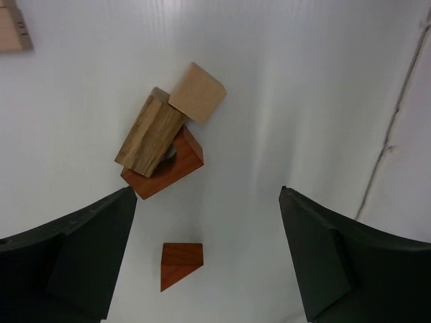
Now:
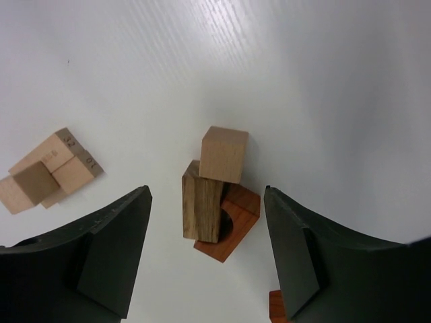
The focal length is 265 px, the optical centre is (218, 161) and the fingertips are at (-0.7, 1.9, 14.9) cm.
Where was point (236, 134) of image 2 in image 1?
[215, 80]
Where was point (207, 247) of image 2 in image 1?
[136, 179]
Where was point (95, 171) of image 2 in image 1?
[24, 42]
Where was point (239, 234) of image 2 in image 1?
[176, 175]
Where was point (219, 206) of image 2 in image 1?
[171, 140]
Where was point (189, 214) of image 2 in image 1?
[135, 138]
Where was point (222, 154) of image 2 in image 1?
[203, 90]
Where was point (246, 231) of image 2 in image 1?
[184, 175]
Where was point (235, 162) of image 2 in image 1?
[210, 105]
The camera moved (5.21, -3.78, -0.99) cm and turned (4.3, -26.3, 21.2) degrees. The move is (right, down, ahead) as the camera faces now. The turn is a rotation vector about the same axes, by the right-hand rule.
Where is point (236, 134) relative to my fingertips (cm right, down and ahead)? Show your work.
Match in image 1: (215, 80)
Lens distortion: small
With the camera's turn undone = (215, 80) rotated by (-4.3, 26.3, -21.2) degrees = (312, 79)
Shift in x = 312 − 236 = 76 px
Pixels from centre = 312 − 218 = 94 px
Depth = (focal length × move right − pixels from centre × move ahead) ÷ shift = (265 × 5.21 − 94 × (-0.99)) ÷ 76 = (1380.65 − (-93.06)) ÷ 76 = 1473.71 ÷ 76 = 19.4 cm
Right of the camera = (x − centre x) × depth ÷ focal length = (236 − 218) × 19.4 ÷ 265 = 1.3 cm
Down from the camera = (y − centre y) × depth ÷ focal length = (134 − 161) × 19.4 ÷ 265 = -2.0 cm
Offset = (right, down, depth) − fingertips = (1.3, -2.0, 19.4) − (-0.7, 1.9, 14.9) = (2.0, -3.9, 4.5) cm
Between the fingers? no
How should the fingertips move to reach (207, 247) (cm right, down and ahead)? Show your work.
Match in image 1: (136, 179)
Lens distortion: small
With the camera's turn undone = (136, 179) rotated by (-4.3, 26.3, -21.2) degrees = (273, 204)
Shift in x = 273 − 207 = 66 px
Pixels from centre = 273 − 218 = 55 px
Depth = (focal length × move right − pixels from centre × move ahead) ÷ shift = (265 × 5.21 − 55 × (-0.99)) ÷ 66 = (1380.65 − (-54.45)) ÷ 66 = 1435.1 ÷ 66 = 21.7 cm
Right of the camera = (x − centre x) × depth ÷ focal length = (207 − 218) × 21.7 ÷ 265 = -0.9 cm
Down from the camera = (y − centre y) × depth ÷ focal length = (247 − 161) × 21.7 ÷ 265 = 7.0 cm
Offset = (right, down, depth) − fingertips = (-0.9, 7.0, 21.7) − (-0.7, 1.9, 14.9) = (-0.2, 5.1, 6.8) cm
Between the fingers? no
